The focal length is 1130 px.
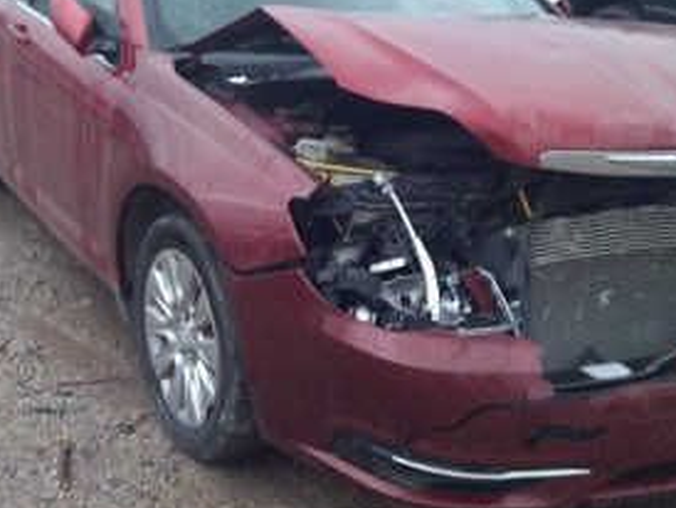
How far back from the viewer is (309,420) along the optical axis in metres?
2.98

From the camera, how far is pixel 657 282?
3157 millimetres

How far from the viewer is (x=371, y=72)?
119 inches

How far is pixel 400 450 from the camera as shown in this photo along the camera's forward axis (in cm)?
282

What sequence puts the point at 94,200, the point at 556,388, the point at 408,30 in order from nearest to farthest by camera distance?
the point at 556,388
the point at 408,30
the point at 94,200

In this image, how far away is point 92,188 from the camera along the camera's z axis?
155 inches

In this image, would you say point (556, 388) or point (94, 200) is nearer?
point (556, 388)

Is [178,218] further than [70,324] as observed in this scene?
No

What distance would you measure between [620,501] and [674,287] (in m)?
0.64

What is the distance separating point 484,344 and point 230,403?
0.82 metres

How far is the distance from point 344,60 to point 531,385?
3.27 ft

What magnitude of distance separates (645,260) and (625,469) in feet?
1.98

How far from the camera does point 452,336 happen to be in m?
2.79

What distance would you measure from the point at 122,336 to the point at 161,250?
98 centimetres

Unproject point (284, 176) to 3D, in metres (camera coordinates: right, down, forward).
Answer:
(-0.14, -0.21, 3.01)

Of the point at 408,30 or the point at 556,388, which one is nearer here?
the point at 556,388

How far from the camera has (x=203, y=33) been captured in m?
3.80

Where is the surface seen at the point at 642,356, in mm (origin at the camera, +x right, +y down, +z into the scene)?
(804, 270, 3080)

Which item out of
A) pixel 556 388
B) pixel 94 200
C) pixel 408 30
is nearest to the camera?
pixel 556 388

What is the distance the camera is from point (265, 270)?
2.97m

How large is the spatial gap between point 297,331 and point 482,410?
20.3 inches

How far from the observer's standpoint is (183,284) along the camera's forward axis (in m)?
3.38

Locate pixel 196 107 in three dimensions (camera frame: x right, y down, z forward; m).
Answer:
(-0.43, -0.44, 3.37)
